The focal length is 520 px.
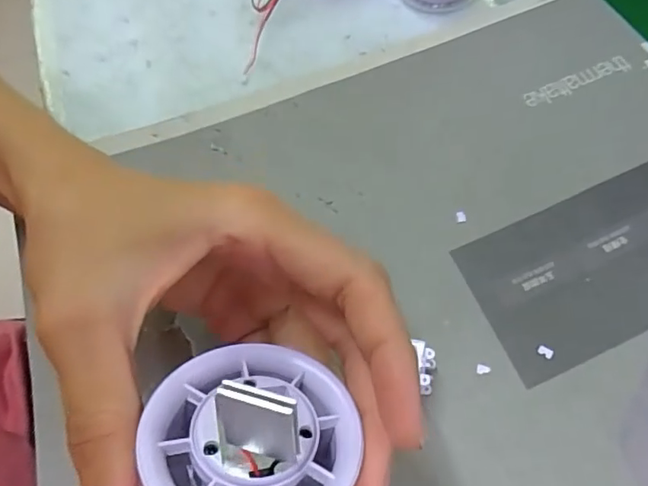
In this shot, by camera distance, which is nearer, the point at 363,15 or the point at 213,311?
the point at 213,311

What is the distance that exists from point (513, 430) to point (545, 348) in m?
0.04

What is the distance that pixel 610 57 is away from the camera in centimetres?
28.4

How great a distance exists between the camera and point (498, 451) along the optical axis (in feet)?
0.70

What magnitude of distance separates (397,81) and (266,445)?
227mm

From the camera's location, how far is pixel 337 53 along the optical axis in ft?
1.06

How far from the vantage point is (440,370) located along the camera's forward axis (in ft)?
0.77

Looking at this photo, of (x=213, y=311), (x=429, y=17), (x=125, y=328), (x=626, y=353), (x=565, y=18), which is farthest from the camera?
(x=429, y=17)

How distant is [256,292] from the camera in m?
0.18

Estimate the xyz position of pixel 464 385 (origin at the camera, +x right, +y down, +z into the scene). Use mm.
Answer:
(61, 61, 228)

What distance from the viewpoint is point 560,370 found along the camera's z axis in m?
0.22

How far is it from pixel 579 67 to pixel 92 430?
0.29 metres

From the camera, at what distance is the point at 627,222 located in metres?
0.24

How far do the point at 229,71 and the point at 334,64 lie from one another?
6.6 centimetres

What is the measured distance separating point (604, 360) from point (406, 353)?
132 mm

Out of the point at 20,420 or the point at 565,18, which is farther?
the point at 20,420

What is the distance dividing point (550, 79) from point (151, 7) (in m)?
0.27

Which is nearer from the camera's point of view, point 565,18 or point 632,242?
point 632,242

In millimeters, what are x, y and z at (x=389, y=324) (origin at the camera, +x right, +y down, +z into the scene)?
(18, 22, 144)

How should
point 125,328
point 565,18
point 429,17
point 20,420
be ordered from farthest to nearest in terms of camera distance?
point 20,420, point 429,17, point 565,18, point 125,328

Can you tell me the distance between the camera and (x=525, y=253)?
249 mm

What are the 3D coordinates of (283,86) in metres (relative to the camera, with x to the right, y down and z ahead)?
(-0.024, -0.095, 0.312)

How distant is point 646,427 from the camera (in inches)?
8.21
